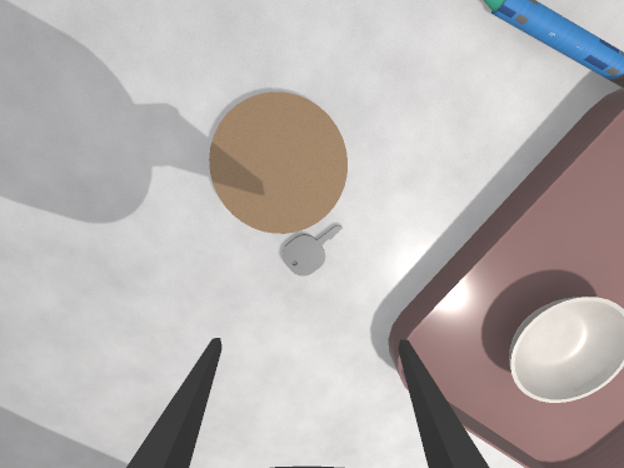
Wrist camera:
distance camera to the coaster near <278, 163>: 18.5 cm
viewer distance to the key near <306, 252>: 20.3 cm
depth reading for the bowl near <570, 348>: 22.9 cm
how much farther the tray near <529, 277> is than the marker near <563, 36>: 5.0 cm
